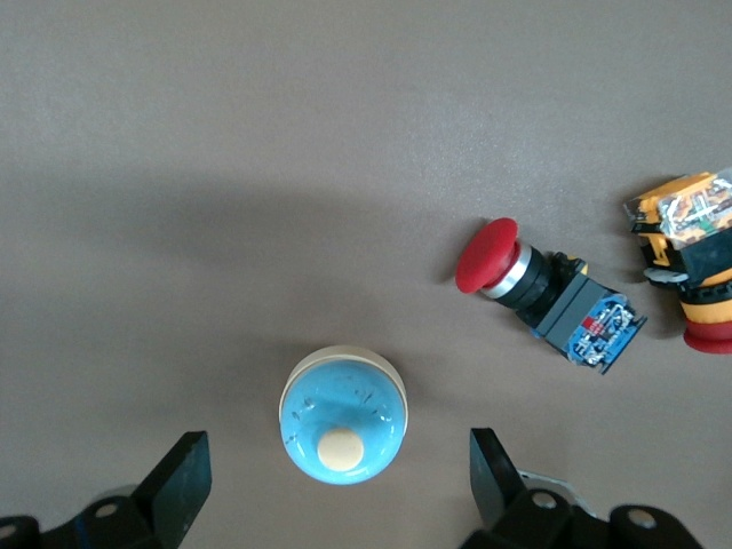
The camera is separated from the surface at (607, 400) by 227 millimeters.
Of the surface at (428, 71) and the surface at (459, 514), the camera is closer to the surface at (428, 71).
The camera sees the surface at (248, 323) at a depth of 222 millimeters.
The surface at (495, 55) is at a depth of 198 millimeters.
